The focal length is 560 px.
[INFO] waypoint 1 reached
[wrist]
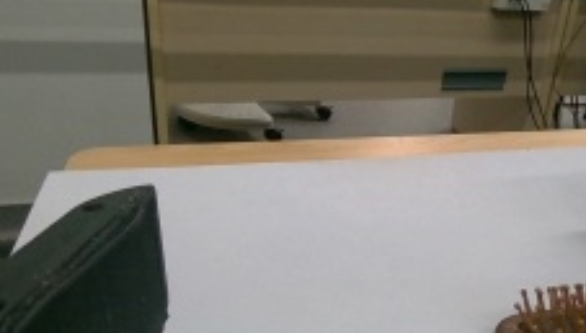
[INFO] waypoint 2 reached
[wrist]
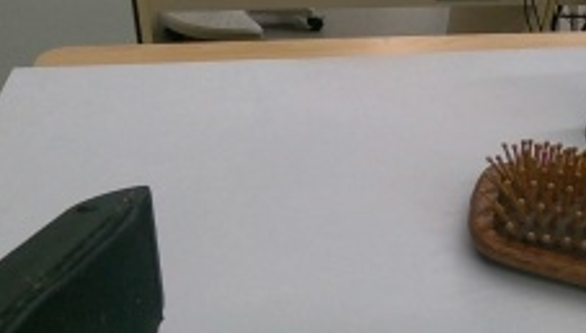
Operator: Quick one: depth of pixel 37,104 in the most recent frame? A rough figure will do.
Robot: Depth: 380 mm.
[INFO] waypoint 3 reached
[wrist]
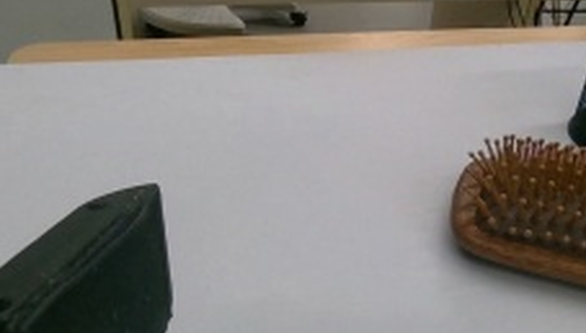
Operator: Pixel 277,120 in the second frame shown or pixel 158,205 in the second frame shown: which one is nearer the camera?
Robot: Pixel 158,205 in the second frame shown is nearer.
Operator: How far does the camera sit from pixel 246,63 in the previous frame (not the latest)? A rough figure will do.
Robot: Its depth is about 445 mm.
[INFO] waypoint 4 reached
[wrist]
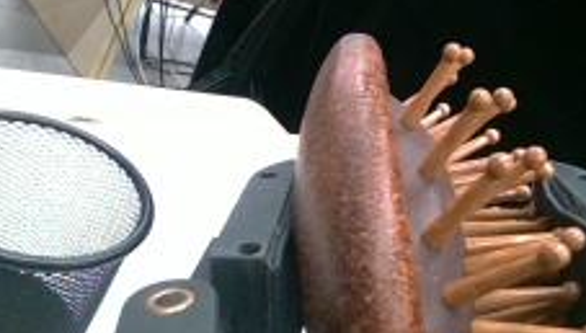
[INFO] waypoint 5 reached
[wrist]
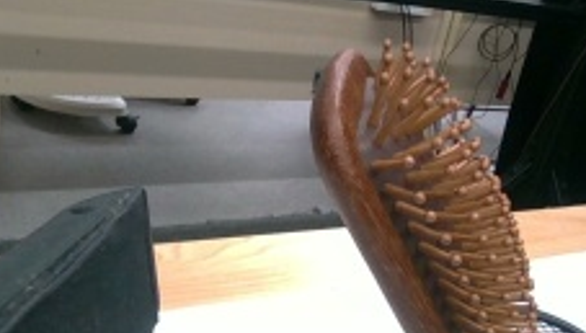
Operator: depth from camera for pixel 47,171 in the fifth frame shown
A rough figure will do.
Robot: That's 1630 mm.
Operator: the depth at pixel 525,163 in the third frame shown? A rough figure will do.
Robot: Somewhere near 268 mm.
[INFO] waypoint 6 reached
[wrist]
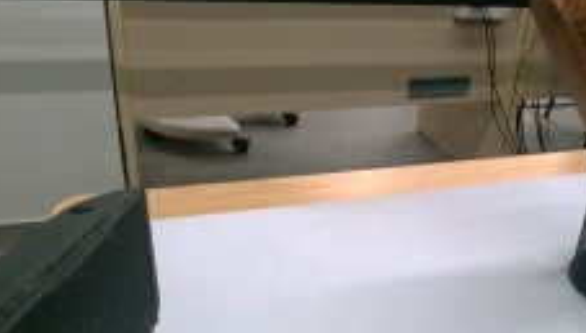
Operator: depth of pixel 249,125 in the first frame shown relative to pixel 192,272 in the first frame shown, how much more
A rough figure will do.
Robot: Something like 1724 mm.
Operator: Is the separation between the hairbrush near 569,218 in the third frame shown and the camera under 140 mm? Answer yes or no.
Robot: no
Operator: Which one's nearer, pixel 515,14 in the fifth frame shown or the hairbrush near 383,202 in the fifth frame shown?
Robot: Looks like the hairbrush near 383,202 in the fifth frame shown.
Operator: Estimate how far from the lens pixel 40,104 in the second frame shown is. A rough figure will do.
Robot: Maybe 380 mm.
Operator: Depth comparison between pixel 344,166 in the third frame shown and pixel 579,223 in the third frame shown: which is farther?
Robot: Looks like pixel 344,166 in the third frame shown.
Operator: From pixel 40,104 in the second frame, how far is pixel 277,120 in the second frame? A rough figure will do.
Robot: Straight line: 152 mm.
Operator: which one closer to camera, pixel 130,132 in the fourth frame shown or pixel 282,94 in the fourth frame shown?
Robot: That would be pixel 130,132 in the fourth frame shown.
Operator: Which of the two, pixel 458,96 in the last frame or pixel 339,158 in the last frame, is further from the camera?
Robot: Pixel 339,158 in the last frame is farther.
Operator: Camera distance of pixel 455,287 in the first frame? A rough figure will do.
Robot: Depth: 314 mm.
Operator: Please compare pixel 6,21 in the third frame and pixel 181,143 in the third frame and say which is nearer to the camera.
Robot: Should be pixel 181,143 in the third frame.
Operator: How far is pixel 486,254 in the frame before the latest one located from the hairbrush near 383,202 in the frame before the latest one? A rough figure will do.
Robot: Estimated: 38 mm.
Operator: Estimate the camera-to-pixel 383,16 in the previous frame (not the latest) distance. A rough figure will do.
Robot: I'd say 1462 mm.
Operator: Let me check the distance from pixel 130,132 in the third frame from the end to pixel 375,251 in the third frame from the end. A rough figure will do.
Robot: ~428 mm
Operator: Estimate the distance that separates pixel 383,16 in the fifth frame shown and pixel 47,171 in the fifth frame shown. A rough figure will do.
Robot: 1007 mm
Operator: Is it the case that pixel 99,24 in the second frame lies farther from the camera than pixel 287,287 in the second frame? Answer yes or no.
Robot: yes
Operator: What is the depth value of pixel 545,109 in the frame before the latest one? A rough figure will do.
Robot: 1374 mm from the camera.
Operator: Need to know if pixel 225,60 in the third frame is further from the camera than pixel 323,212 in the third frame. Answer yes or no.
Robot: yes
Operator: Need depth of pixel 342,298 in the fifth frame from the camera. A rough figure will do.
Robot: It's about 389 mm away.
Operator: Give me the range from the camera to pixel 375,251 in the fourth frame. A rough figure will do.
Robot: About 71 mm from the camera.
